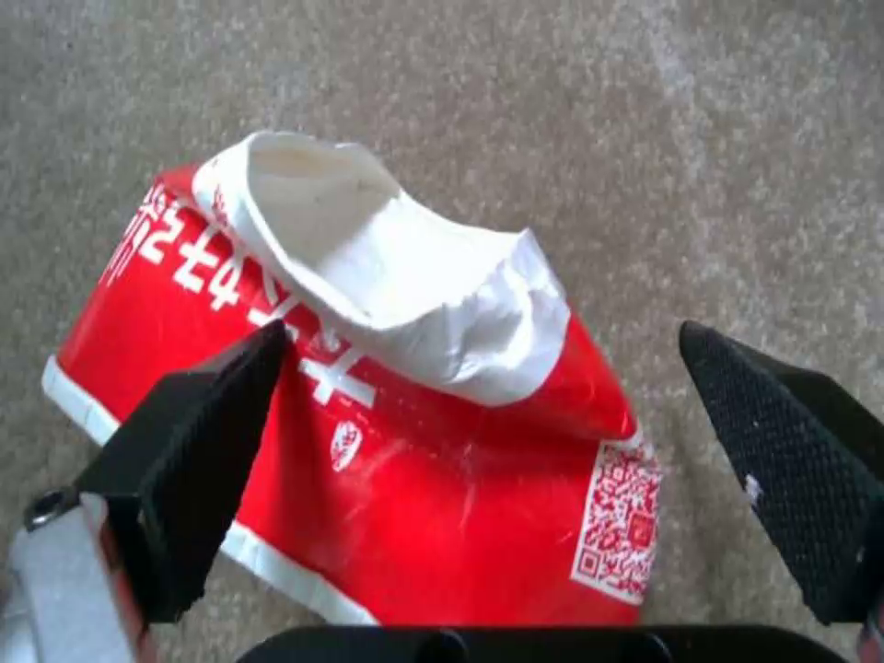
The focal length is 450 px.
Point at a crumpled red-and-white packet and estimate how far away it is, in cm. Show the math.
Pixel: (386, 441)
Endpoints: (119, 244), (652, 560)
Span in pixels = √((652 - 119)² + (560 - 244)²) = 620 px
Real span ≈ 15.9 cm
Distance = focal length × real span / span in pixels = 450 × 15.9 / 620 = 11.5 cm
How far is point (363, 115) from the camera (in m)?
0.176
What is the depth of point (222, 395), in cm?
8.8
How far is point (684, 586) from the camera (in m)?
0.134
